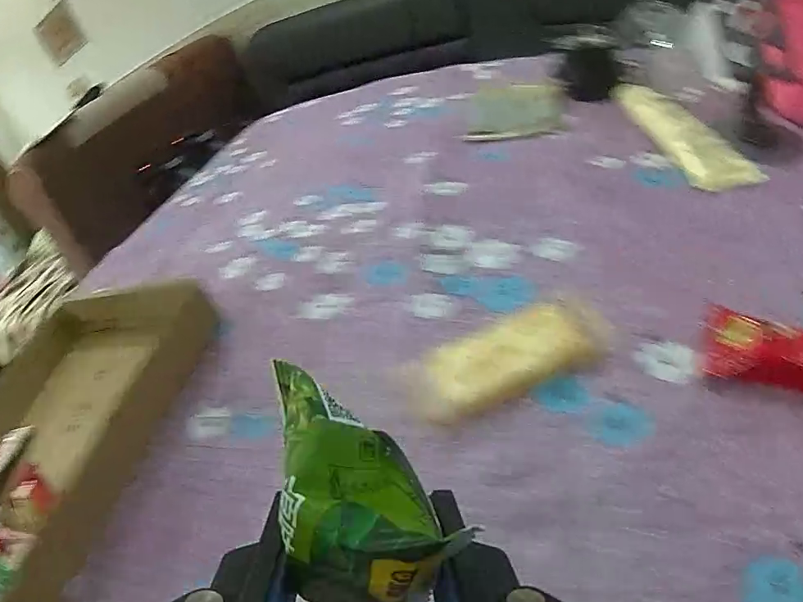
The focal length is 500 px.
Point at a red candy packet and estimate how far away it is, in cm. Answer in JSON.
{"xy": [742, 346], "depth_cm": 15.5}
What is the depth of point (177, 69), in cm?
139.5
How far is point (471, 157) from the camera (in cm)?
35.8
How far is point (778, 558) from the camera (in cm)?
11.4
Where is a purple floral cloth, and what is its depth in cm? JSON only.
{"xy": [383, 198], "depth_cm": 36.1}
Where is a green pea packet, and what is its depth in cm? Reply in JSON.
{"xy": [365, 538], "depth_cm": 8.5}
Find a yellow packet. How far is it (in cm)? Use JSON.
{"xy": [710, 165], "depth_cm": 23.5}
